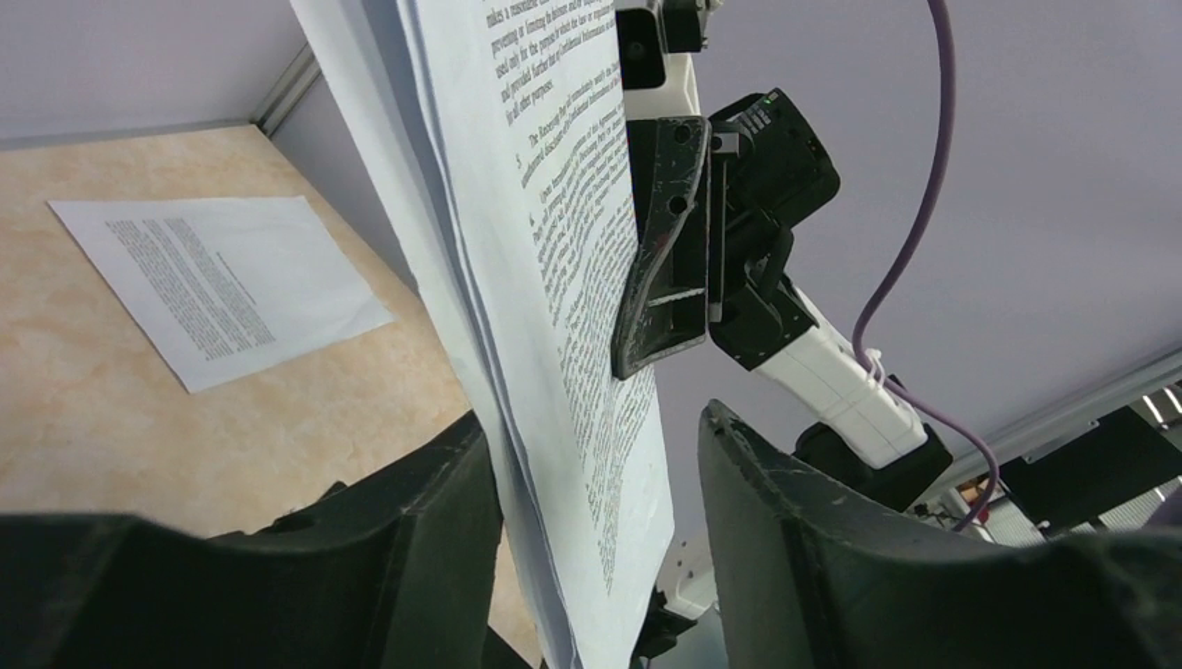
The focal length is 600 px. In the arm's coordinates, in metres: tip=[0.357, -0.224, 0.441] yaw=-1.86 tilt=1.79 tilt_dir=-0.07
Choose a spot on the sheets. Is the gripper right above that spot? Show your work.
Sheets: pixel (558, 321)
Going straight down, the gripper lands at: (552, 450)
Offset right in the picture ≈ -0.016 m
Offset up in the picture ≈ 0.023 m
Picture right, in the arm's axes = (cos(yaw), sin(yaw)) = (cos(-1.86), sin(-1.86)) = (-0.285, -0.958)
Picture up, in the arm's axes = (-sin(yaw), cos(yaw)) = (0.958, -0.285)
Move = offset right × picture right + offset up × picture up = -0.016 × (-0.285, -0.958) + 0.023 × (0.958, -0.285) = (0.027, 0.009) m
Target = tip + move = (0.357, -0.224) + (0.027, 0.009) = (0.384, -0.215) m
Distance to move = √(0.027² + 0.009²) = 0.028 m
Lined up (within 0.02 m)? 0.028 ≥ 0.02, so no
